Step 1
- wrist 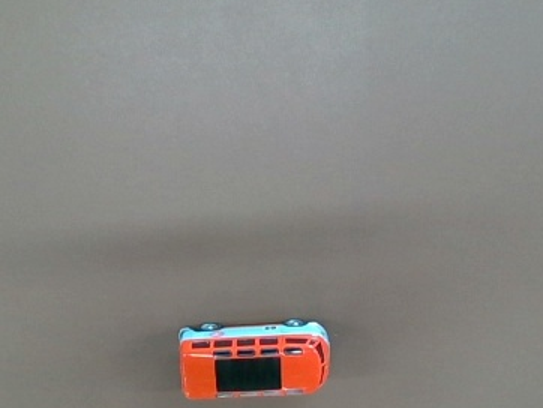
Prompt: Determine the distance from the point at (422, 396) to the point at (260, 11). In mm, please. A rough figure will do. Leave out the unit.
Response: 346

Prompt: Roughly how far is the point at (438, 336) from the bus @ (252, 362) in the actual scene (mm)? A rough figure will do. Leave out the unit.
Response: 167

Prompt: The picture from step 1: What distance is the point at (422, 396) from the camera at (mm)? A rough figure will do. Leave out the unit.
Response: 501

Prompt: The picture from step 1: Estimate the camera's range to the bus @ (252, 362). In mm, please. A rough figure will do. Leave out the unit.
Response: 438

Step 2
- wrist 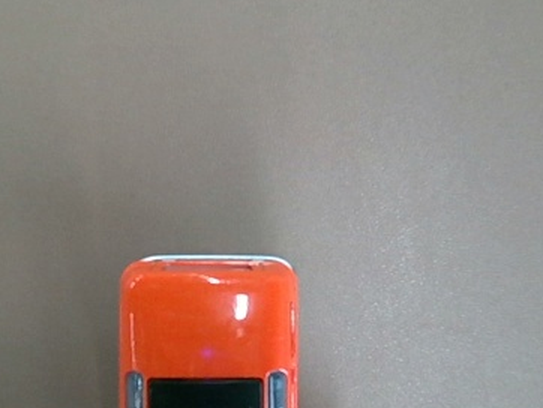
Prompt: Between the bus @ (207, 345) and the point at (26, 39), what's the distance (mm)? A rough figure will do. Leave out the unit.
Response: 131

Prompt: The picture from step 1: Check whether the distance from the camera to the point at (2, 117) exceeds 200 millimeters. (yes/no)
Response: Yes

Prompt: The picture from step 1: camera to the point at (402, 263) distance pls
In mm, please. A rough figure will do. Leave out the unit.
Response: 484

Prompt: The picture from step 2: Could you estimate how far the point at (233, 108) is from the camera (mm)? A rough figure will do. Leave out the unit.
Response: 196

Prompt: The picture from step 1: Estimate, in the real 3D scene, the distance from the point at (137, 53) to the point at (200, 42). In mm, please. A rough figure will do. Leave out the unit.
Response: 48

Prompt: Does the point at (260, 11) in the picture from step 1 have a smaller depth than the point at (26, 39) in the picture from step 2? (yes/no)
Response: No

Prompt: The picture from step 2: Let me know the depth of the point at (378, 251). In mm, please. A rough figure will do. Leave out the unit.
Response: 190

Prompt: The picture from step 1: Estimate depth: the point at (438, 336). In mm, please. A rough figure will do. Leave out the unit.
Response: 494

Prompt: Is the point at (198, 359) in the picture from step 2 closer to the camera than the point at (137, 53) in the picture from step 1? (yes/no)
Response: Yes

